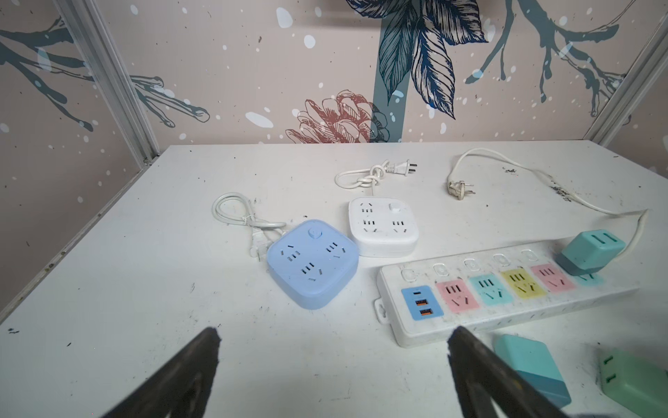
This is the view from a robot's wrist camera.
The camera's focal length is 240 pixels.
**Question:** Suppose the teal cube plug at (595, 247) is rotated so it points at the long white power strip at (485, 291). Does it then point right or left in the camera's view?
**Answer:** left

**Question:** Would a small pan to the left move the teal cube plug at (595, 247) closer to the edge of the picture?
**Answer:** yes

